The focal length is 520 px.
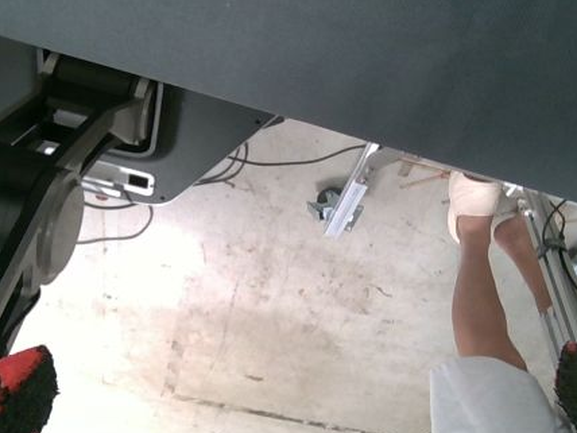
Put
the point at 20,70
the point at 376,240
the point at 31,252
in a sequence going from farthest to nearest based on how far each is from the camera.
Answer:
1. the point at 376,240
2. the point at 20,70
3. the point at 31,252

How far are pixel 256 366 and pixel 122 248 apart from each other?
71.8 cm

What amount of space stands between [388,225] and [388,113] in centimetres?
121.0

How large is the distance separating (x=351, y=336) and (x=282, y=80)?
5.339 ft

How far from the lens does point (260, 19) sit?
7.90 inches

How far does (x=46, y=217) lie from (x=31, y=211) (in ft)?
0.065

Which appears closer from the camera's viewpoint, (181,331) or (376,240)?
(376,240)

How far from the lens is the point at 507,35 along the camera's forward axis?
0.200 m

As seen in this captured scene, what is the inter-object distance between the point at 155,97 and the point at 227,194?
1.886 ft

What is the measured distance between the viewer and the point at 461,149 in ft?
0.768

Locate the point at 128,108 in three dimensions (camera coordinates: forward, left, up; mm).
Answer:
(758, 234, 158)

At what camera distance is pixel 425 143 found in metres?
0.234

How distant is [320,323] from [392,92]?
1556mm

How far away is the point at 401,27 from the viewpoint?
200mm

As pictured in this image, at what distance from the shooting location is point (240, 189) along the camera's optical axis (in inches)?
53.26

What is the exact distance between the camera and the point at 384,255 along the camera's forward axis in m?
1.489

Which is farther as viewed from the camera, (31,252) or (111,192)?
(111,192)

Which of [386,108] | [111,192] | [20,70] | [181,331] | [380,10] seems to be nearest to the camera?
[380,10]

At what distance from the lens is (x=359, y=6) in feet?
0.642

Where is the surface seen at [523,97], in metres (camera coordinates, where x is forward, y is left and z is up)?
(0.216, -0.094, 0.048)

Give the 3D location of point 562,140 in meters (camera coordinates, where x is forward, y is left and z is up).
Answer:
(0.229, -0.117, 0.032)

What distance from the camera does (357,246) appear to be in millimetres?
1469

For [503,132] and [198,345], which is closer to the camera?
[503,132]
